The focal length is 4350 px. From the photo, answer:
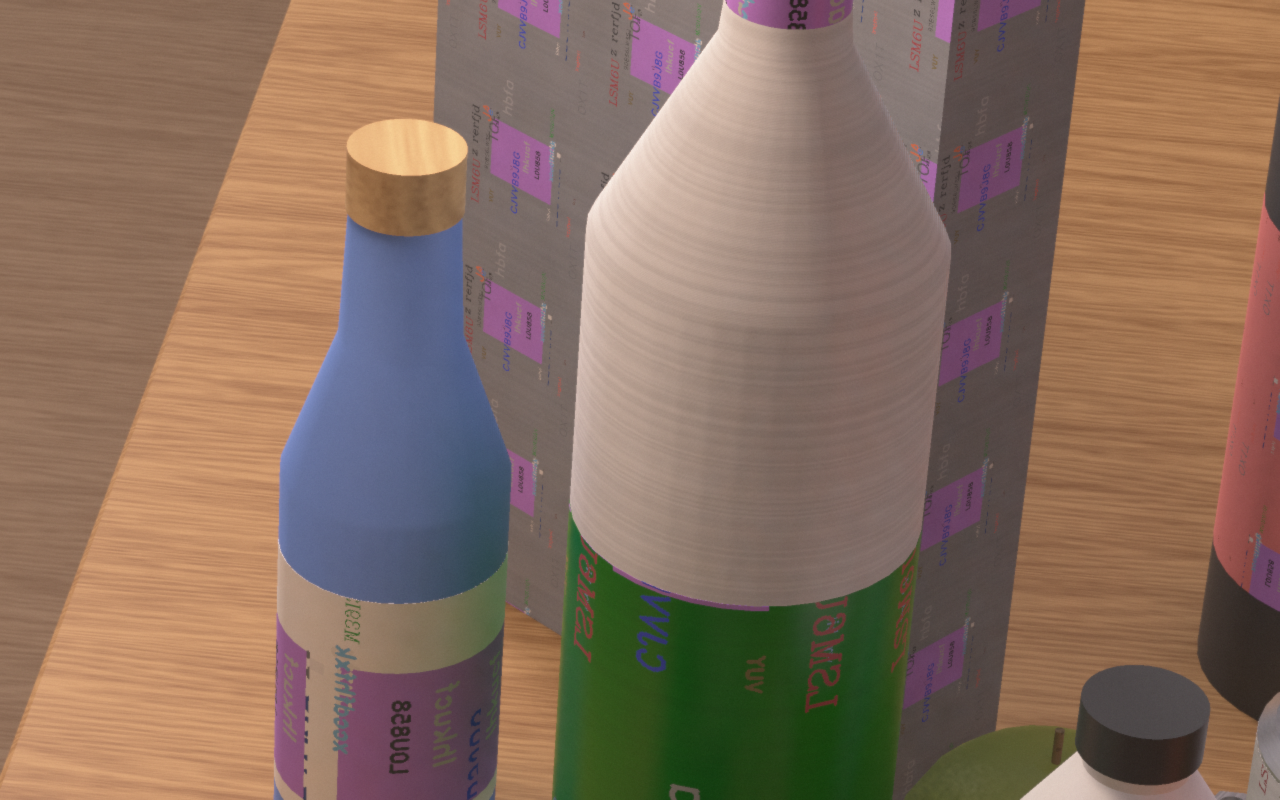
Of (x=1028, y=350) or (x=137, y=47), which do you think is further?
(x=137, y=47)

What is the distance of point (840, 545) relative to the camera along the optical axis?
1.044 m

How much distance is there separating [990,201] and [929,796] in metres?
0.158

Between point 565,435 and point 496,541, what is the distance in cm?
15.4

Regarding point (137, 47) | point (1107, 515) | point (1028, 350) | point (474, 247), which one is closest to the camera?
point (1028, 350)

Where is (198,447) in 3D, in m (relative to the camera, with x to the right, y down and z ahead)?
(-0.141, 0.015, 1.386)

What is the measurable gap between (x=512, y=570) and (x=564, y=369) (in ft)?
0.263

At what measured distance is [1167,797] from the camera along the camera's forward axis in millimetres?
1005

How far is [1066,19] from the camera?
1139 mm

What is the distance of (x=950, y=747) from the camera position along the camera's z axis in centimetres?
124.8

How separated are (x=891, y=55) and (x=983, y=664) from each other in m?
0.207

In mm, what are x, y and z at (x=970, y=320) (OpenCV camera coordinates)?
(89, -21, 1165)

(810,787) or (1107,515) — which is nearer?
(810,787)

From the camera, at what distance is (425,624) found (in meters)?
1.115

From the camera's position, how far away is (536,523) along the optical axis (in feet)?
4.251

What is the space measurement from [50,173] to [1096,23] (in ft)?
5.080

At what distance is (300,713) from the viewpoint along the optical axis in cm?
114.0

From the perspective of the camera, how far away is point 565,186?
4.047 feet

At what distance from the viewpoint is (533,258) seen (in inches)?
49.40

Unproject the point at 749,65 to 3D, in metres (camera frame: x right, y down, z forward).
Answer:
(0.025, -0.077, 1.006)

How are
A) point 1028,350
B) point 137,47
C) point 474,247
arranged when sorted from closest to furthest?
1. point 1028,350
2. point 474,247
3. point 137,47

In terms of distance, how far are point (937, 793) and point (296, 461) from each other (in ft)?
0.620

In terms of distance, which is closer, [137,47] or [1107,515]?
[1107,515]
